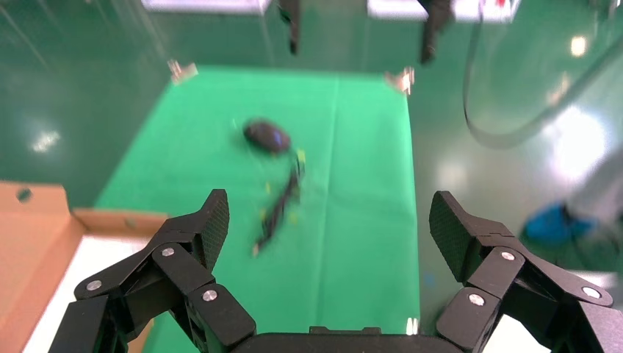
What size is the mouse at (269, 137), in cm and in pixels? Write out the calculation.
True span: about 10.1 cm
Endpoints: (245, 125), (289, 147)
Apparent span = sqrt((289 - 245)^2 + (147 - 125)^2) = 49 px
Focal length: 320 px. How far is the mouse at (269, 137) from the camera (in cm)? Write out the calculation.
Depth = focal length * true span / apparent span = 320 * 10.1 / 49 = 66.0 cm
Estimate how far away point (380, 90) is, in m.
0.737
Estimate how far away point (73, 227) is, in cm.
51.8
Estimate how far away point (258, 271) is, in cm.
49.1
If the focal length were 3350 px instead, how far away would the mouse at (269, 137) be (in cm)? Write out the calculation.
Depth = focal length * true span / apparent span = 3350 * 10.1 / 49 = 690.5 cm
